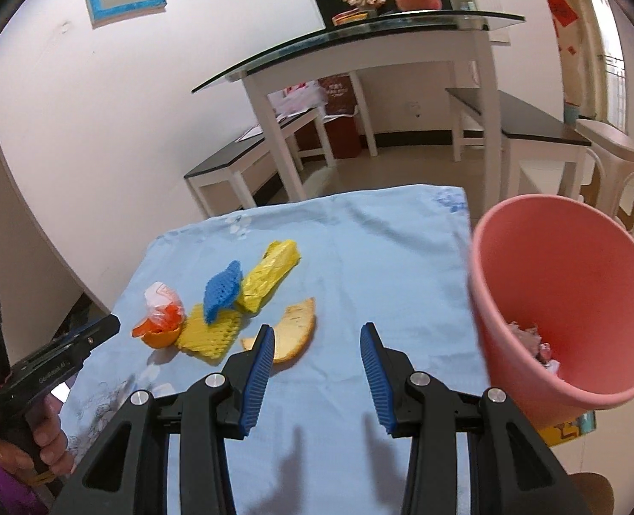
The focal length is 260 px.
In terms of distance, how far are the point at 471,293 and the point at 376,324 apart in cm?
8.2

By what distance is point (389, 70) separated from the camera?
1.343 meters

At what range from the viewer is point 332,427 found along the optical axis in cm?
15.2

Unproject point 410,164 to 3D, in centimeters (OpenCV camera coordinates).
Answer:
(56.4, -56.5, 144.7)

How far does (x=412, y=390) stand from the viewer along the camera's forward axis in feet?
0.245

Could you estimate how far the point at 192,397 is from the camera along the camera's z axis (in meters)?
0.064

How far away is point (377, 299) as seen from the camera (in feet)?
0.734

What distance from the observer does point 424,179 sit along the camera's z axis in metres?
1.286

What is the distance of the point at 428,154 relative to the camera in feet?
4.850

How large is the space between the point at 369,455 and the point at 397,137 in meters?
1.883

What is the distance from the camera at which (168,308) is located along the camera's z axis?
248 mm

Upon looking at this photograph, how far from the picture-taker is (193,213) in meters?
1.135

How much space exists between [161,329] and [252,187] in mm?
1375

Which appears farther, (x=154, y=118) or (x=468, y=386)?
(x=154, y=118)

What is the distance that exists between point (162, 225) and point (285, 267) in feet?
3.160

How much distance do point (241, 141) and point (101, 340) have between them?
124.3 cm

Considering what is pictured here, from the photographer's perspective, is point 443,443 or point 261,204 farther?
point 261,204

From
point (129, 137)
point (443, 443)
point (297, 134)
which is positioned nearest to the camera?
point (443, 443)

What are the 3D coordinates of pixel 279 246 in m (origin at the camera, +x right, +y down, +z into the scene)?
(-0.041, -0.012, 0.289)

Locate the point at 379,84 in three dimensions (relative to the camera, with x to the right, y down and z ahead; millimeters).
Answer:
(410, -1155, 1441)

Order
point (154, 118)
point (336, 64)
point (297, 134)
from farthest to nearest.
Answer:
point (297, 134)
point (154, 118)
point (336, 64)

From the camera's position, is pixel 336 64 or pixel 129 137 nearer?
pixel 336 64

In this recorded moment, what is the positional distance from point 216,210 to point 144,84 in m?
0.740
